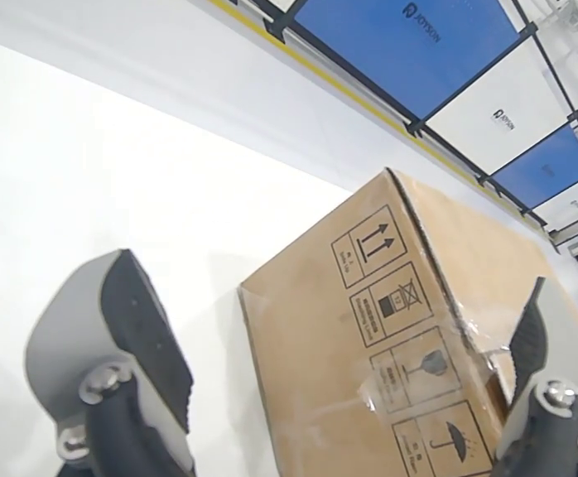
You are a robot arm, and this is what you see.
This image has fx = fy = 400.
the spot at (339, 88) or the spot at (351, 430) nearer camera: The spot at (351, 430)
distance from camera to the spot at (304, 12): 238 cm
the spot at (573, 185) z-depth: 477 cm
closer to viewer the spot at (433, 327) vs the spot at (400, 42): The spot at (433, 327)
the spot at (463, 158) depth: 386 cm
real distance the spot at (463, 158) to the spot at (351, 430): 413 cm
